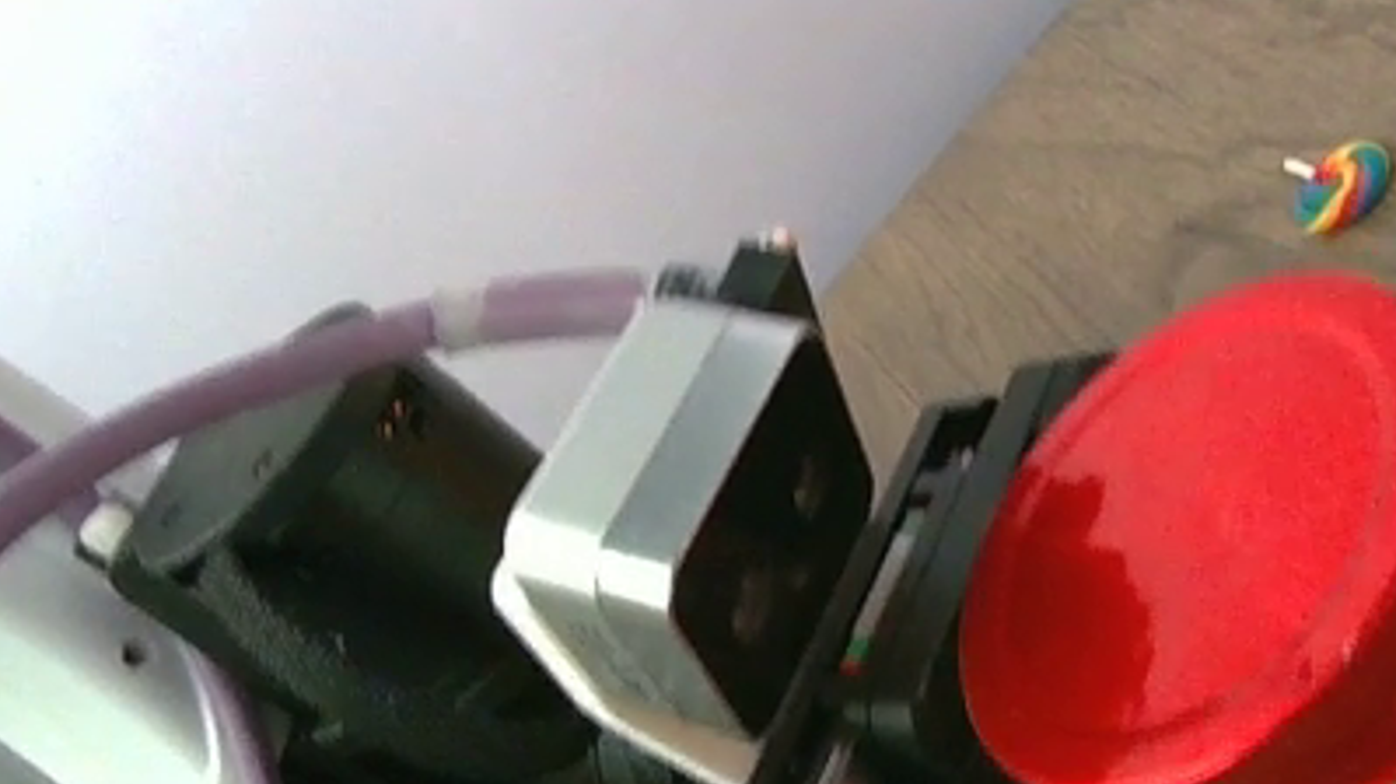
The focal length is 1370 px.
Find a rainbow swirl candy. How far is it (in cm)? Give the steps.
Location: (1352, 176)
Edges: (1305, 227), (1384, 148)
Apparent span = √((1384 - 1305)² + (227 - 148)²) = 112 px
True span ≈ 2.8 cm
Distance from the camera = focal length × true span / apparent span = 1370 × 2.8 / 112 = 34.2 cm
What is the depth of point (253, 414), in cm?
22.7
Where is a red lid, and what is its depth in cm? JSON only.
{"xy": [1254, 582], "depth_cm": 12.9}
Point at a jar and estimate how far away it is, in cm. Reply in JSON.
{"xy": [1324, 642], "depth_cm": 11.7}
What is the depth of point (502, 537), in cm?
22.9
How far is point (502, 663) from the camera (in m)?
0.233
